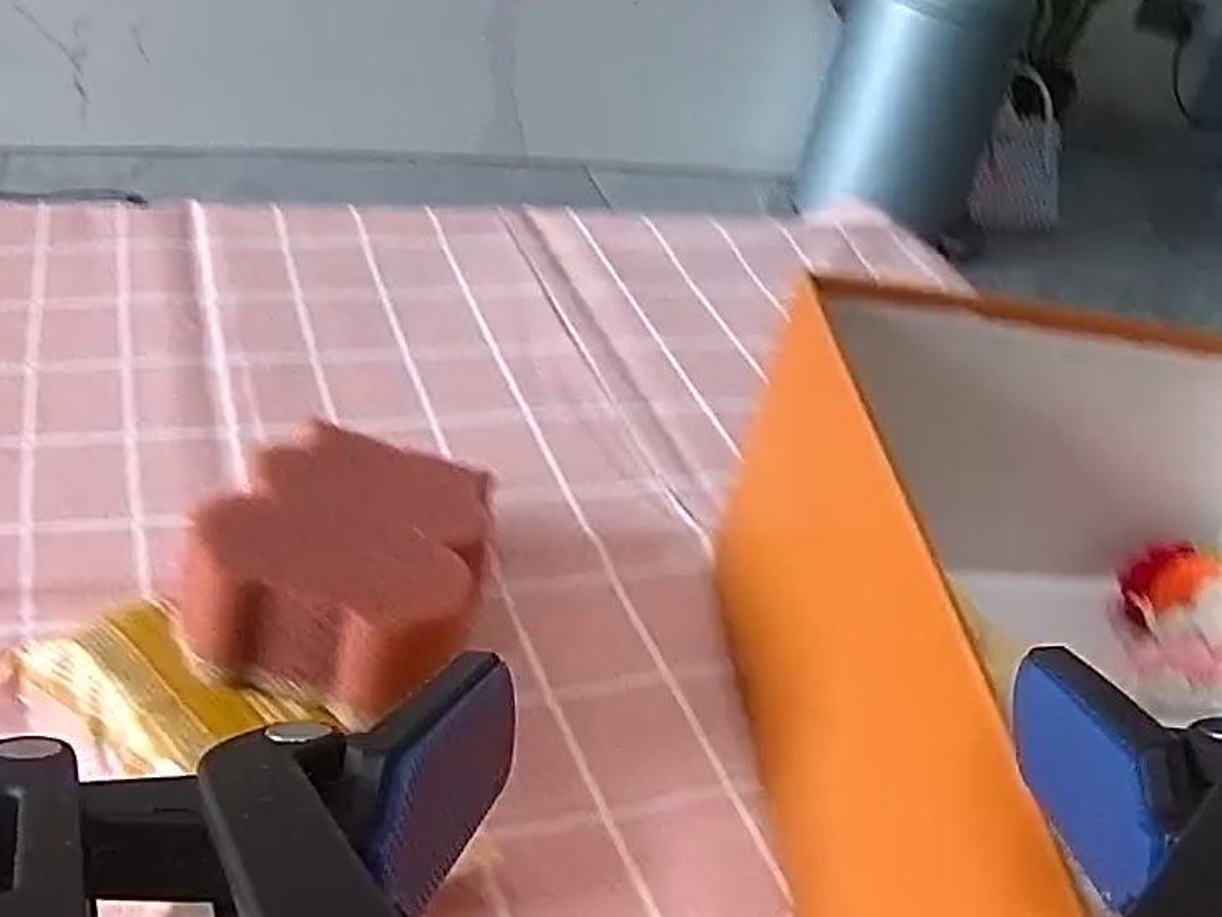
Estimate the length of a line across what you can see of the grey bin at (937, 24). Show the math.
True span ≈ 23.0 cm
Edge pixels: (831, 69), (997, 111)
Span in pixels = √((997 - 831)² + (111 - 69)²) = 171 px
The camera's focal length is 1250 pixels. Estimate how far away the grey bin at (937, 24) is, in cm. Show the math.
Distance from the camera = focal length × true span / span in pixels = 1250 × 23.0 / 171 = 168.1 cm
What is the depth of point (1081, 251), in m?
1.933
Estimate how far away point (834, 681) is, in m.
0.310
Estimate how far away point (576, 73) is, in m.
1.615
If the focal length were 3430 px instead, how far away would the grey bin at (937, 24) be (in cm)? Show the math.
Distance from the camera = focal length × true span / span in pixels = 3430 × 23.0 / 171 = 461.3 cm
